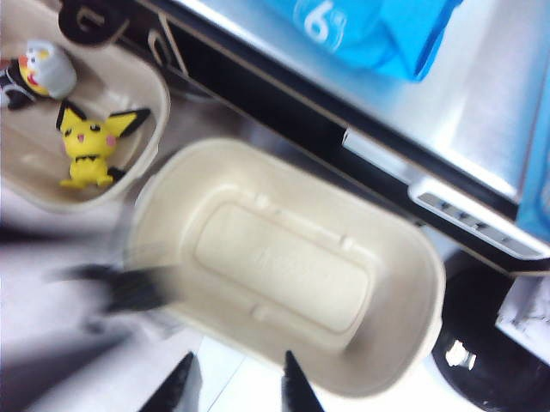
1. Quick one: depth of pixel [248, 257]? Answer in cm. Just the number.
28.2
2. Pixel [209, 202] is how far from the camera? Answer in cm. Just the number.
28.4
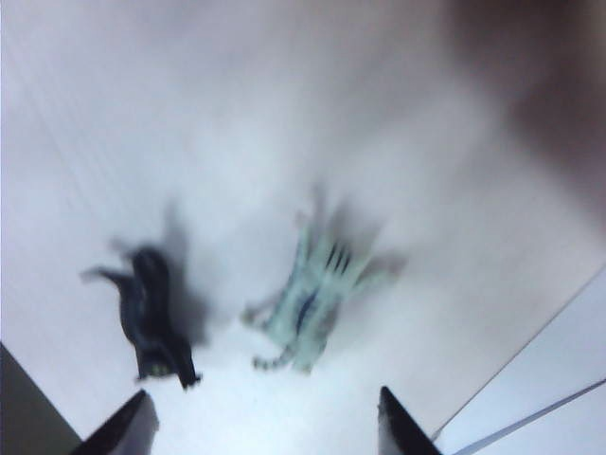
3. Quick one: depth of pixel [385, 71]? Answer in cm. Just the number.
15.2
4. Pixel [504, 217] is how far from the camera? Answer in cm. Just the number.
15.0
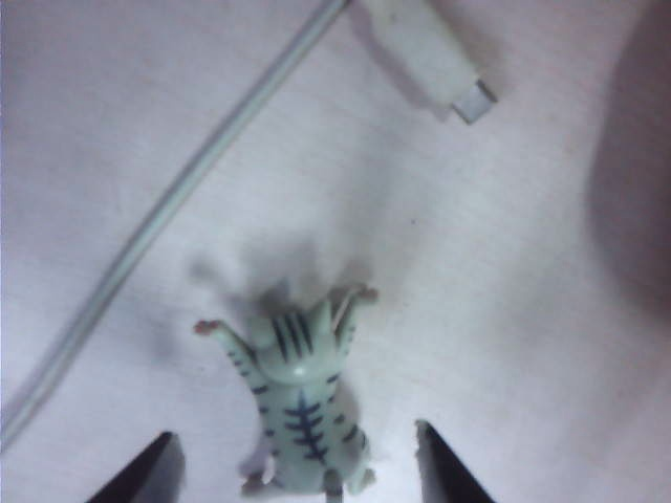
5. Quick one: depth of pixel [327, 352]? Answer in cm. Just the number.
10.9
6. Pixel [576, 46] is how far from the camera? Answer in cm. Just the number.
11.6
